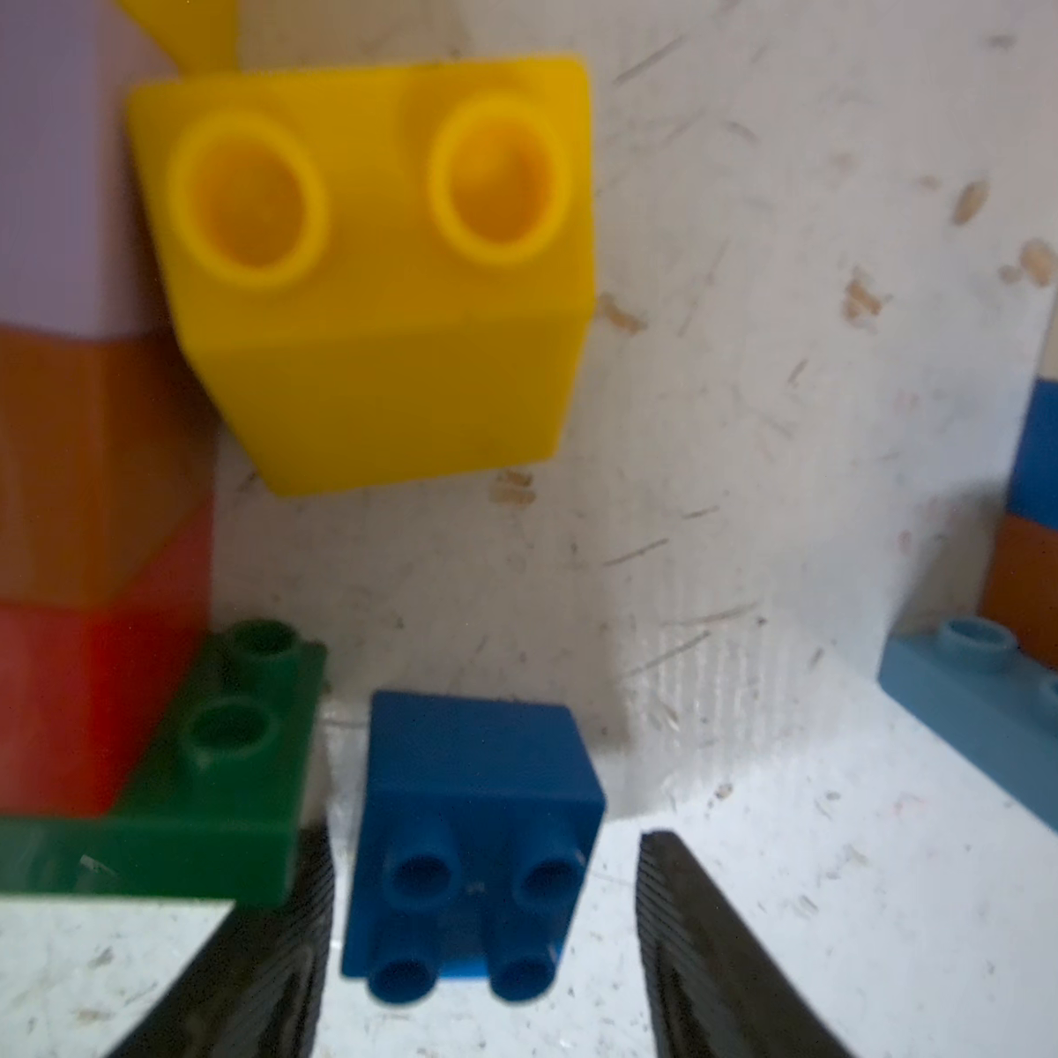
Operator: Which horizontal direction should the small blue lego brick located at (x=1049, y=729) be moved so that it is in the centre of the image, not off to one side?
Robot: left
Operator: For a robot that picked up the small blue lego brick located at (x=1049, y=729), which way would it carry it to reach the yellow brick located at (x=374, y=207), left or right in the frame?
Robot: left
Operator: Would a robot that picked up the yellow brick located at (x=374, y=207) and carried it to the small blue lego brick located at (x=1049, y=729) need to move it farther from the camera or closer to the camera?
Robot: farther
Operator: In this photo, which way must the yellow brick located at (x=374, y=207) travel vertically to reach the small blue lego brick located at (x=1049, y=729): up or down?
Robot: down
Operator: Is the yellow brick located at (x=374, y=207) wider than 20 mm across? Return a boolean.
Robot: true
